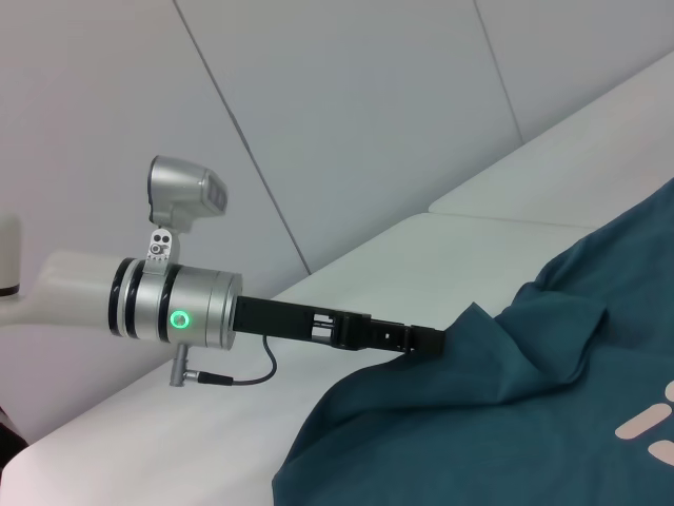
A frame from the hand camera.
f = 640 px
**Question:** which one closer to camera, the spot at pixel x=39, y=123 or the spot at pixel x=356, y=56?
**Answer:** spot at pixel x=39, y=123

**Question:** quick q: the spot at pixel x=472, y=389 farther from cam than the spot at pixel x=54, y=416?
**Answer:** Nope.

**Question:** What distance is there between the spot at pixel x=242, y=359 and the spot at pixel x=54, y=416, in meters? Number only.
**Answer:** 0.273

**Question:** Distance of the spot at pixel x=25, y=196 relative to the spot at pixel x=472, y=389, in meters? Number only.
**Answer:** 0.546

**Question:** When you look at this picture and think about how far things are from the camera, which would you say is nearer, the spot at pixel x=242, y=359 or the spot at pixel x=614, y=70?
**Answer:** spot at pixel x=242, y=359

